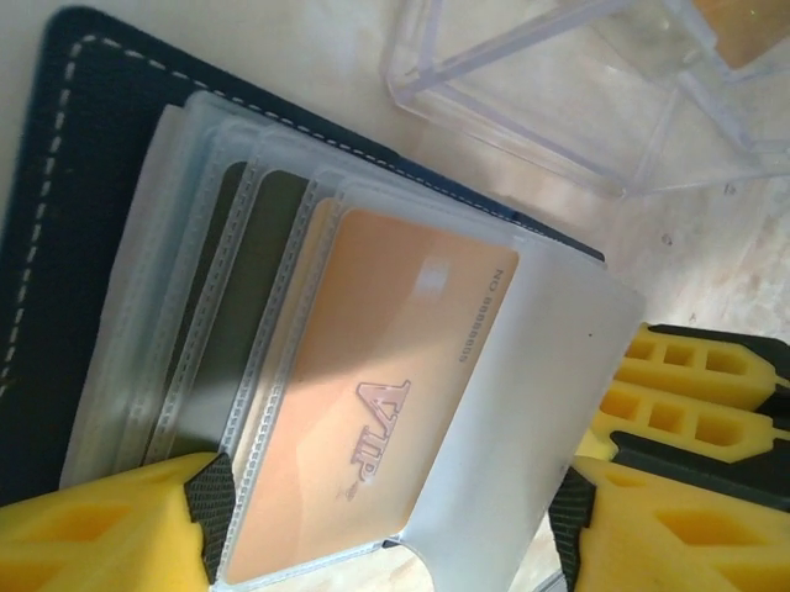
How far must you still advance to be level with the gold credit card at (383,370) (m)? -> 0.015 meters.
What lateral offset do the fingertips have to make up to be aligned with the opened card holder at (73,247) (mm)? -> Left: 47 millimeters.
